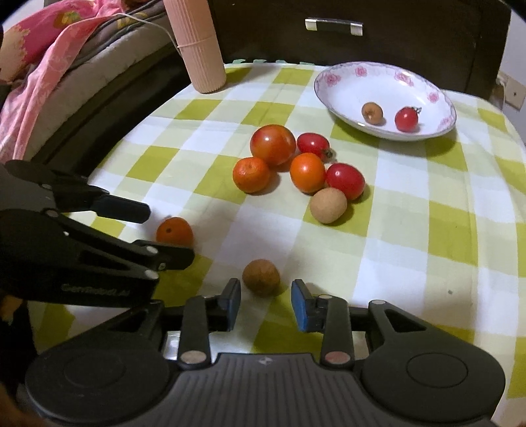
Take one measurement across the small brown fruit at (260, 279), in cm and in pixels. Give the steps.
Real size ≈ 2.4 cm
Opposite edges: (250, 290), (274, 265)
Apparent size = sqrt((274 - 250)^2 + (290 - 265)^2) = 35 px
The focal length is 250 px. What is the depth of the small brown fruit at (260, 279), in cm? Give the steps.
Distance from the camera = focal length * real size / apparent size = 250 * 2.4 / 35 = 17.1 cm
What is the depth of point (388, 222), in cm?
19.1
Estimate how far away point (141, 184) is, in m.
0.25
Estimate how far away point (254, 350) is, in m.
0.15
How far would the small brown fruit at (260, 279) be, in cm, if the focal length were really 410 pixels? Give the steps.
Distance from the camera = focal length * real size / apparent size = 410 * 2.4 / 35 = 28.1 cm
